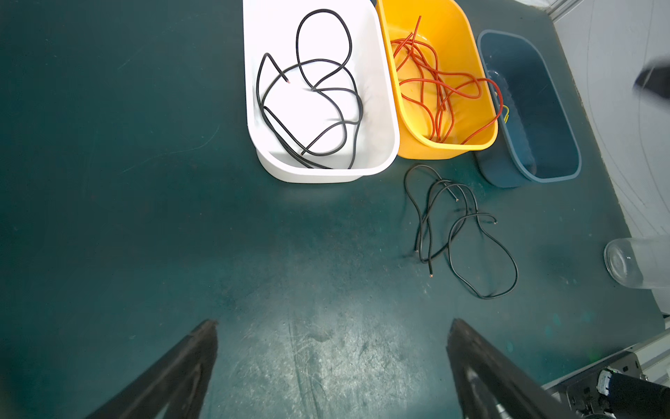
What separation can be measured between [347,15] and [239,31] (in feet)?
0.478

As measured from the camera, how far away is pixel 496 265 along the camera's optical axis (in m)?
0.354

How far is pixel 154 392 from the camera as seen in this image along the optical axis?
0.205 ft

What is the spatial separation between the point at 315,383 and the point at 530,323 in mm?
333

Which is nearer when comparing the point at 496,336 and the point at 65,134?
the point at 65,134

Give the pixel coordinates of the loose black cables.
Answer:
[457,222]

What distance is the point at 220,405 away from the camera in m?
0.212

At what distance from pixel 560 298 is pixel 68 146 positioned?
2.208 ft

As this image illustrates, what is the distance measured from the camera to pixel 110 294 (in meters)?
0.204

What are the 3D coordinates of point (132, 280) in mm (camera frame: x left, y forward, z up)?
(181, 211, -67)

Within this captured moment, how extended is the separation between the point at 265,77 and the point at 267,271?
22.2 centimetres

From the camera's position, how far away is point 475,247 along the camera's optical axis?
34.9 centimetres

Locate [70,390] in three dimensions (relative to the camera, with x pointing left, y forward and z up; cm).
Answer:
(20.6, 18.4, -13.9)

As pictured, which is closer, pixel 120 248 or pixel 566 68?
pixel 120 248

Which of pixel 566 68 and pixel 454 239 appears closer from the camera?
pixel 454 239

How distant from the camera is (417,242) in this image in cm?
31.9

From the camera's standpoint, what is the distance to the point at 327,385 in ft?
0.799

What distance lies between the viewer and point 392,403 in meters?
0.260
